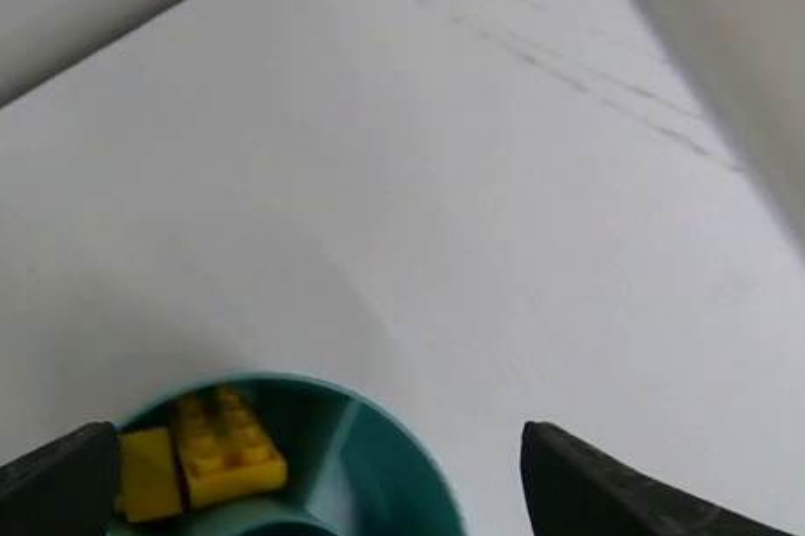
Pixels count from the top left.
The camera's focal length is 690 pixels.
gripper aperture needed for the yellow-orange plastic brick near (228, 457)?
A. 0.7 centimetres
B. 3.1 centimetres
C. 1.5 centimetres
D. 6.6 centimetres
B

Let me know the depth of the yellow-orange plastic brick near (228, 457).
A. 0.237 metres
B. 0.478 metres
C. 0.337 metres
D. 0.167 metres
A

